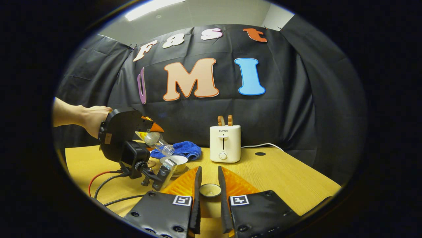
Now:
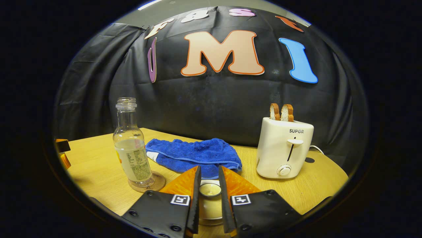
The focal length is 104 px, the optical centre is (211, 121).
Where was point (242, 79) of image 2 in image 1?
[204, 100]
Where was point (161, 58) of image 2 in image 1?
[148, 83]
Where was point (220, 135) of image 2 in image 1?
[193, 140]
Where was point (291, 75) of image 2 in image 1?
[239, 92]
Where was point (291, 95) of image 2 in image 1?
[240, 107]
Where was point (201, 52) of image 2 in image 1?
[176, 82]
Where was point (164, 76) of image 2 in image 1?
[152, 99]
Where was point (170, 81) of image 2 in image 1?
[156, 103]
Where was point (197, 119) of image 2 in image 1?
[176, 130]
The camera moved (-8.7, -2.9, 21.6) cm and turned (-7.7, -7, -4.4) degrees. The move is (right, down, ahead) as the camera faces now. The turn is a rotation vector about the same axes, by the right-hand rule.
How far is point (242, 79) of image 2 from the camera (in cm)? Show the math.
Same point in image 1: (204, 100)
Lens distortion: too large to triangulate
Depth ≈ 38.8 cm
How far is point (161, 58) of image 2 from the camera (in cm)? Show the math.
Same point in image 1: (148, 83)
Lens distortion: too large to triangulate
Depth ≈ 45.8 cm
